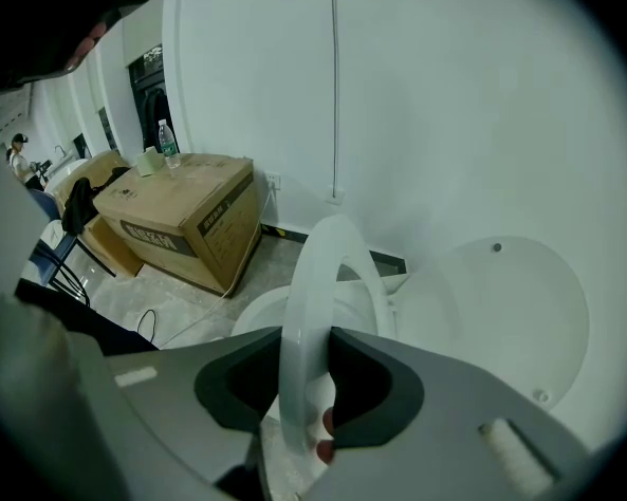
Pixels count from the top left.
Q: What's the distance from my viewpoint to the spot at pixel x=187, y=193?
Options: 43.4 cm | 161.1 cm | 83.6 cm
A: 43.4 cm
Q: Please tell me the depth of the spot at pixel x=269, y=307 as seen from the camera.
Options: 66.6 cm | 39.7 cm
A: 39.7 cm
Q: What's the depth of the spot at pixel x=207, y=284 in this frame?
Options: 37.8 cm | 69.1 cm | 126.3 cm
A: 69.1 cm
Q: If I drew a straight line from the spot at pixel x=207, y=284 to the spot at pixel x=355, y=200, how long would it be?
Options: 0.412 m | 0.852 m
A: 0.852 m
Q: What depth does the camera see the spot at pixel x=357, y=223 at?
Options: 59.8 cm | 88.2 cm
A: 88.2 cm
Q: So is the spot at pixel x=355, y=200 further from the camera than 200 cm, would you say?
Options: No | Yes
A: No
